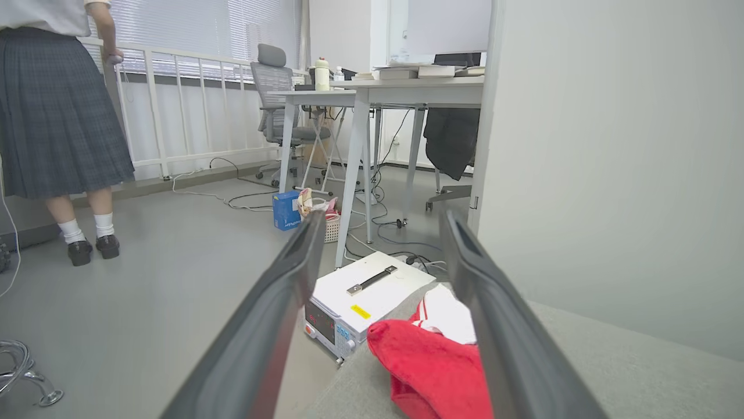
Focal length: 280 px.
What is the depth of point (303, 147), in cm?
276.5
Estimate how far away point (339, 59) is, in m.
2.961
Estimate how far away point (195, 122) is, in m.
2.510
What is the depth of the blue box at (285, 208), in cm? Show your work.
True size ≈ 21.9 cm
Edge pixels: (285, 192), (287, 229)
Size in the image = sqrt((287 - 285)^2 + (229 - 192)^2) = 37 px
Distance = focal length * true size / size in the image = 280 * 21.9 / 37 = 165.7 cm
